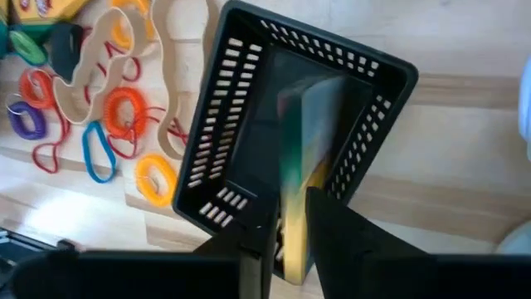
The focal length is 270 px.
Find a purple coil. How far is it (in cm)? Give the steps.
Position in the image: (21, 107)
Edge pixels: (21, 101), (34, 140)
Size in pixels = sqrt((34 - 21)**2 + (140 - 101)**2) = 41 px
Real size ~ 4.8 cm
Distance = focal length * real size / size in pixels = 270 * 4.8 / 41 = 31.6 cm
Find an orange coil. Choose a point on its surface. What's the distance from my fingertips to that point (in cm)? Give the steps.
Where the fingertips would meet: pixel (292, 196), depth ~ 10.9 cm
Orange coil: pixel (122, 94), depth ~ 26.2 cm
Forward = object depth - fingertip depth = 26.2 - 10.9 = 15.3 cm
Right of the fingertips ~ -15.0 cm
Down from the fingertips ~ -7.3 cm
Total distance = sqrt(forward**2 + right**2 + down**2) = sqrt(15.3**2 + (-15.0)**2 + (-7.3)**2) = 22.6 cm
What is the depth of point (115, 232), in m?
0.33
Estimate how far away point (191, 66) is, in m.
0.23
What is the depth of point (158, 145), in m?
0.27
